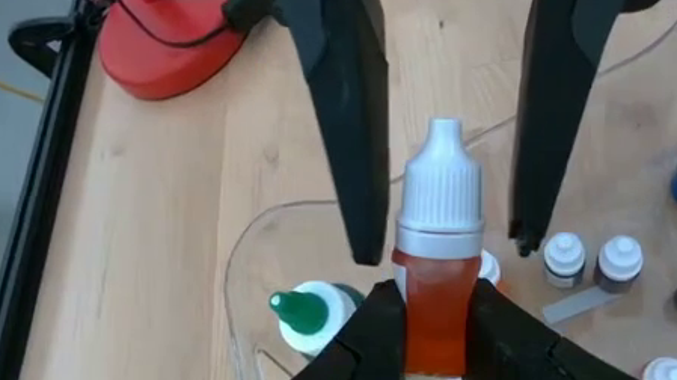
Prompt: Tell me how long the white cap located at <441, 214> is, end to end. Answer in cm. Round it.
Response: around 3cm

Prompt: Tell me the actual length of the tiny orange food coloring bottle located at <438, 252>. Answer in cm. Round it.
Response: around 5cm

